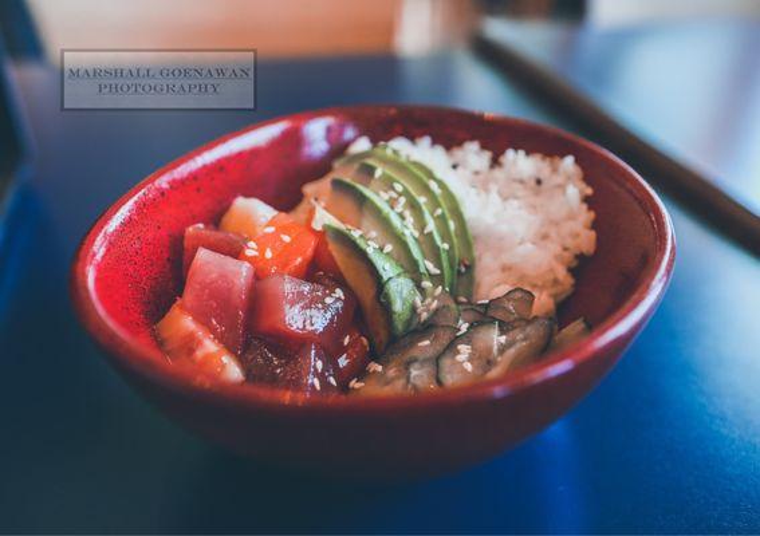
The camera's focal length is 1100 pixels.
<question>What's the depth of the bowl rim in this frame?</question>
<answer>0.258 m</answer>
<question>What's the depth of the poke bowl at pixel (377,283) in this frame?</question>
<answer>0.331 m</answer>
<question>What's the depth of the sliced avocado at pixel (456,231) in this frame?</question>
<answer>0.370 m</answer>
